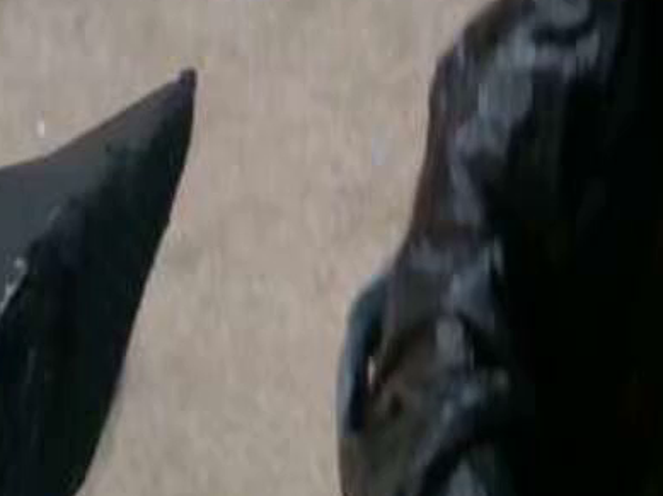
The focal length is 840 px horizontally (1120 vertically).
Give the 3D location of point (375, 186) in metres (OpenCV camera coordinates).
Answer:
(0.033, -0.033, 0.591)

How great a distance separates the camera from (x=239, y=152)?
0.626 metres

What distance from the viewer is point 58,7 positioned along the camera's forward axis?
75.1cm

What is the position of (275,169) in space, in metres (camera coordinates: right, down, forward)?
(-0.038, -0.043, 0.612)

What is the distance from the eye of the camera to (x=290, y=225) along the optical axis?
1.911 ft

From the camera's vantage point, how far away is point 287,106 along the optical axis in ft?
2.119

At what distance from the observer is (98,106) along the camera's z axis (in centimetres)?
68.3

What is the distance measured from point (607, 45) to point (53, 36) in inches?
23.44

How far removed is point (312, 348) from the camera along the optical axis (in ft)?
1.733

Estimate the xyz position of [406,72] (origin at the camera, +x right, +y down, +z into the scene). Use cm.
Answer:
(6.0, -10.3, 64.7)

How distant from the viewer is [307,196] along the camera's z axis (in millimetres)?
594

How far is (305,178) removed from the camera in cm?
60.4

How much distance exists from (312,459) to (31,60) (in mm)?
387

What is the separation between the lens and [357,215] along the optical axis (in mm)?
577
